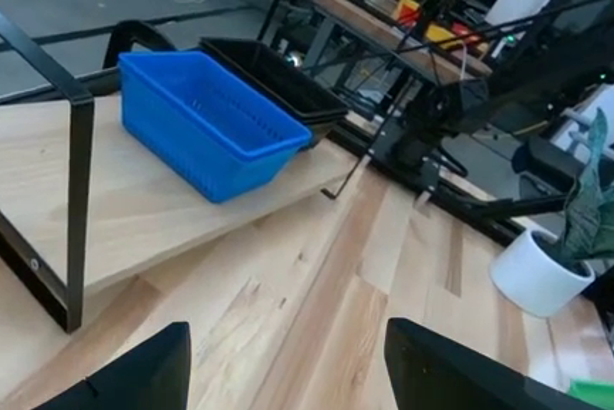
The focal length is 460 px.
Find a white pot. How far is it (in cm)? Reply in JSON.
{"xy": [537, 271], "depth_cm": 58.1}
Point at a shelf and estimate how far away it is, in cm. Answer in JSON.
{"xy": [141, 200], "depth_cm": 36.9}
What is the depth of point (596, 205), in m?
0.533
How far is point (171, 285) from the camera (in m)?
0.382
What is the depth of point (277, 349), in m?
0.379
